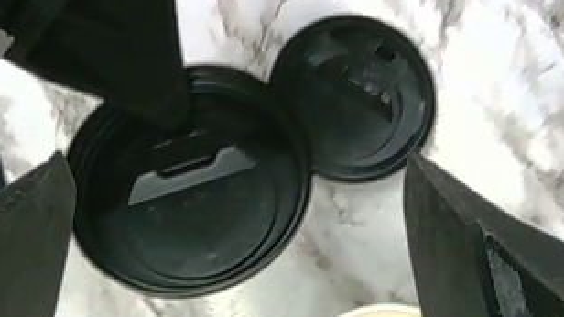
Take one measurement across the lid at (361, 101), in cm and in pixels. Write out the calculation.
Real size ≈ 9.1 cm
Edges: (320, 22), (397, 170)
Size in the image = sqrt((397 - 320)^2 + (170 - 22)^2) = 167 px
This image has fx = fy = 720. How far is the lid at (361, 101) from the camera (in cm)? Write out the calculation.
Depth = focal length * real size / size in the image = 720 * 9.1 / 167 = 39.2 cm
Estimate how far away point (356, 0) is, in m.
0.44
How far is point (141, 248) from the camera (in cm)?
25.8
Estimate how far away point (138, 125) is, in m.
0.28
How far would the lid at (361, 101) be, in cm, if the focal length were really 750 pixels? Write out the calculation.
Depth = focal length * real size / size in the image = 750 * 9.1 / 167 = 40.9 cm
